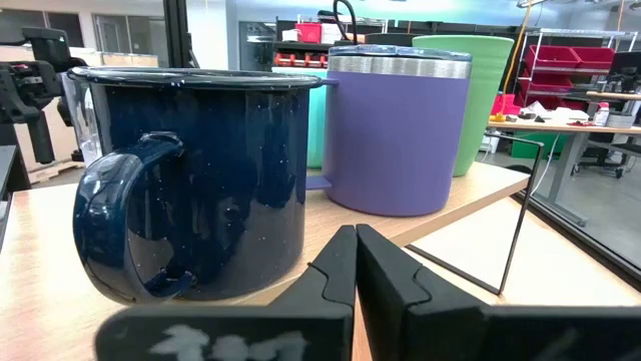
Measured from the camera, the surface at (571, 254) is 46 cm away.
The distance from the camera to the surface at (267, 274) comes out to 14 cm.
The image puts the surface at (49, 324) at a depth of 12 cm.
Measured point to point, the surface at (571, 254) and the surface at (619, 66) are 440 cm apart.
